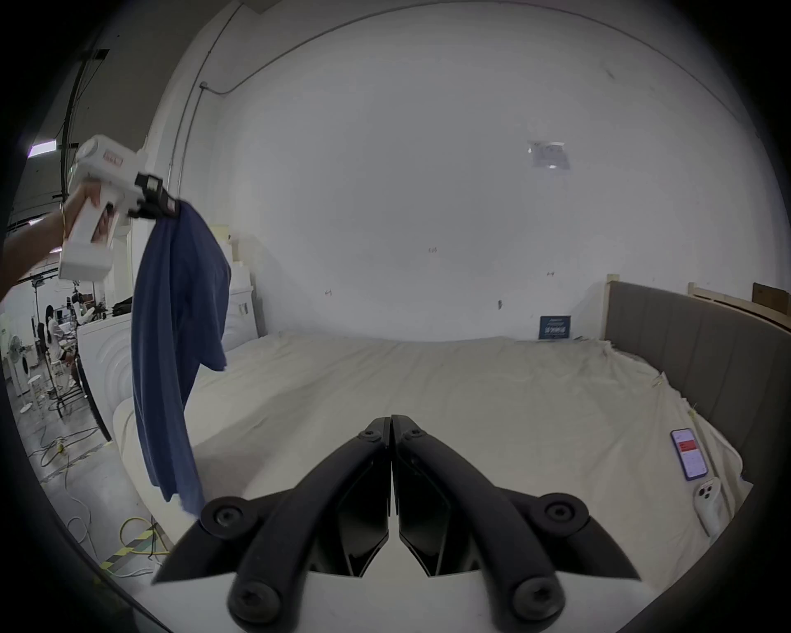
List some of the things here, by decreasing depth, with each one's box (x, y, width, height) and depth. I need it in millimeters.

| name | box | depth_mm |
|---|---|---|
| dark blue sign | [538, 316, 32, 23] | 1031 |
| beige bed sheet | [113, 333, 637, 258] | 1016 |

